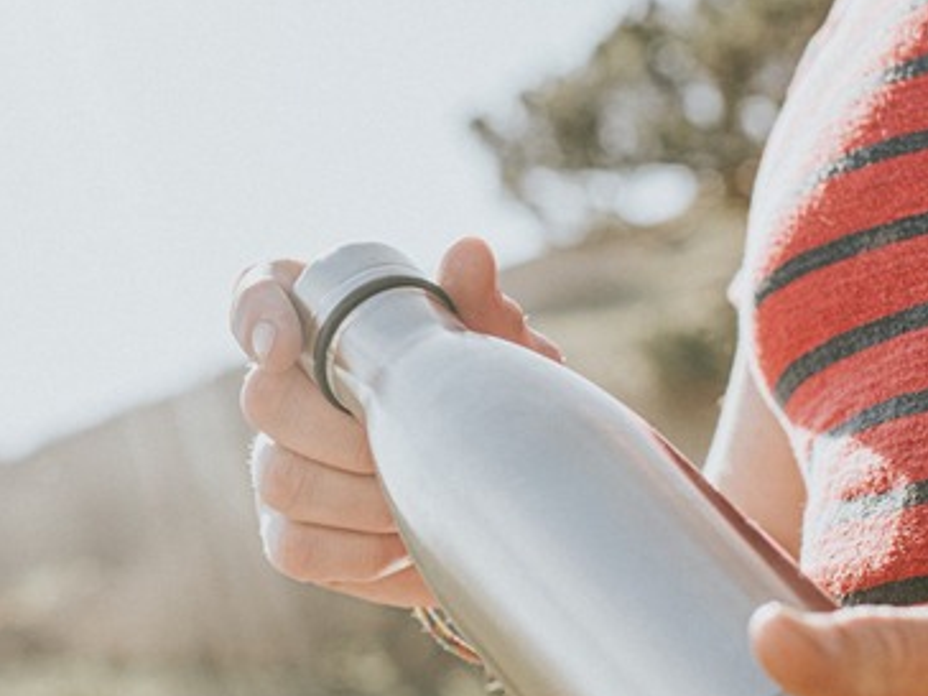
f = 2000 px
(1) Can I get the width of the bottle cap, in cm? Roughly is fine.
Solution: 4 centimeters
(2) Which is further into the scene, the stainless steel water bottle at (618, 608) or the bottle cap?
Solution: The bottle cap
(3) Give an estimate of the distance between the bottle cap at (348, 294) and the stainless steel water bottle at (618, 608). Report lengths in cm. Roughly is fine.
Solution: 19 centimeters
